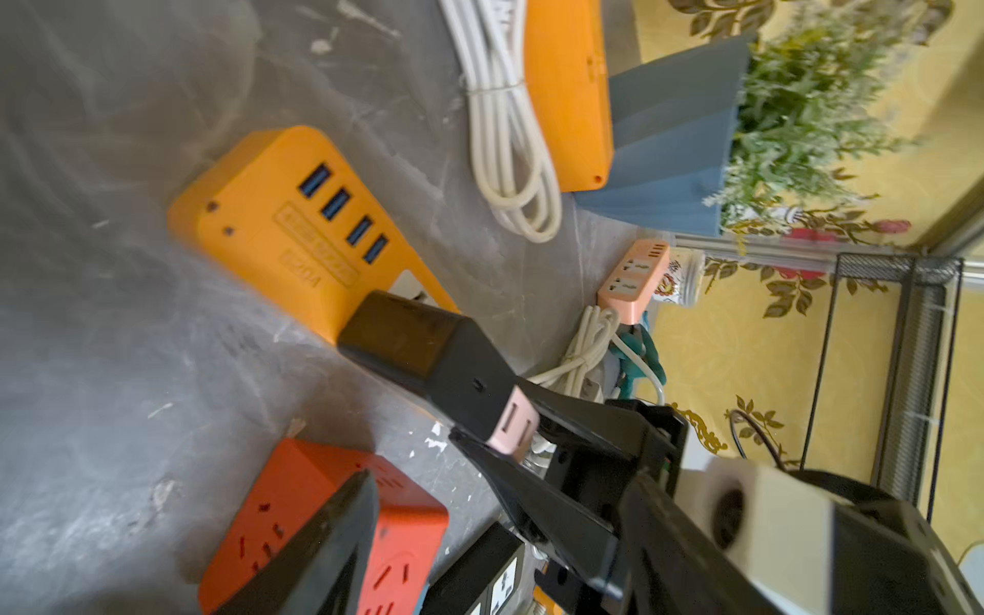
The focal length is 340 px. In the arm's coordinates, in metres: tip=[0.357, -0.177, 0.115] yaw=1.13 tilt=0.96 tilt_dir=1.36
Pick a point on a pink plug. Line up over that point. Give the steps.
Pink plug: pixel (513, 426)
Spot straight below the gripper: (308, 379)
Error right in the image ≈ 0.046 m
Error up in the image ≈ -0.017 m
Image right, in the arm's axes = (cos(yaw), sin(yaw)) = (cos(1.13), sin(1.13)) = (0.427, 0.904)
Image up, in the arm's axes = (-sin(yaw), cos(yaw)) = (-0.904, 0.427)
Move = error right · image right + error up · image up = 0.046 · (0.427, 0.904) + (-0.017) · (-0.904, 0.427) = (0.035, 0.034) m
Target = tip + move = (0.357, -0.177) + (0.035, 0.034) = (0.392, -0.143) m
Distance to move = √(0.035² + 0.034²) = 0.049 m
Lined up already (within 0.02 m)? 0.049 ≥ 0.02, so no
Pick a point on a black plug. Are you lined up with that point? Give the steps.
Black plug: pixel (426, 352)
Spot straight below the gripper: (308, 379)
Error right in the image ≈ 0.006 m
Error up in the image ≈ 0.028 m
Image right, in the arm's axes = (cos(yaw), sin(yaw)) = (cos(1.13), sin(1.13)) = (0.427, 0.904)
Image up, in the arm's axes = (-sin(yaw), cos(yaw)) = (-0.904, 0.427)
Move = error right · image right + error up · image up = 0.006 · (0.427, 0.904) + 0.028 · (-0.904, 0.427) = (-0.023, 0.017) m
Target = tip + move = (0.357, -0.177) + (-0.023, 0.017) = (0.334, -0.160) m
Distance to move = √((-0.023)² + 0.017²) = 0.029 m
Lined up (within 0.02 m)? 0.029 ≥ 0.02, so no
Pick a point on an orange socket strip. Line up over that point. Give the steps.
Orange socket strip: pixel (267, 224)
Spot straight below the gripper: (308, 379)
Error right in the image ≈ -0.018 m
Error up in the image ≈ 0.066 m
Image right, in the arm's axes = (cos(yaw), sin(yaw)) = (cos(1.13), sin(1.13)) = (0.427, 0.904)
Image up, in the arm's axes = (-sin(yaw), cos(yaw)) = (-0.904, 0.427)
Move = error right · image right + error up · image up = -0.018 · (0.427, 0.904) + 0.066 · (-0.904, 0.427) = (-0.067, 0.012) m
Target = tip + move = (0.357, -0.177) + (-0.067, 0.012) = (0.290, -0.165) m
Distance to move = √((-0.067)² + 0.012²) = 0.068 m
Lined up already (within 0.02 m)? 0.068 ≥ 0.02, so no
